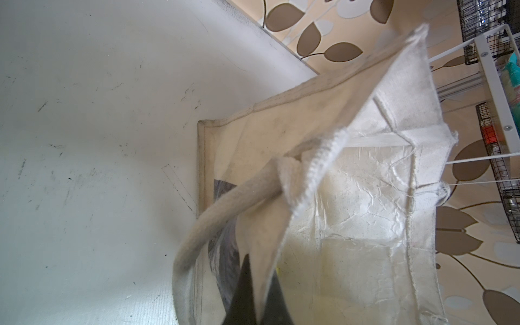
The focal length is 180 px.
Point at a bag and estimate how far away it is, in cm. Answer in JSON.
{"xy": [324, 164], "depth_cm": 7.3}
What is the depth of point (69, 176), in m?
0.209
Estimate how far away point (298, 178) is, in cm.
7.2
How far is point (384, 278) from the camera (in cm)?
26.4
